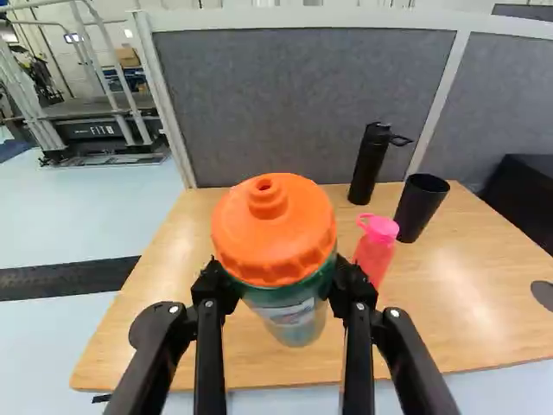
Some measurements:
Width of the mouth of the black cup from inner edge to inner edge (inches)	3.3
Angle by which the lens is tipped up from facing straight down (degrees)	54
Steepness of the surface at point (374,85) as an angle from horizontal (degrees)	90
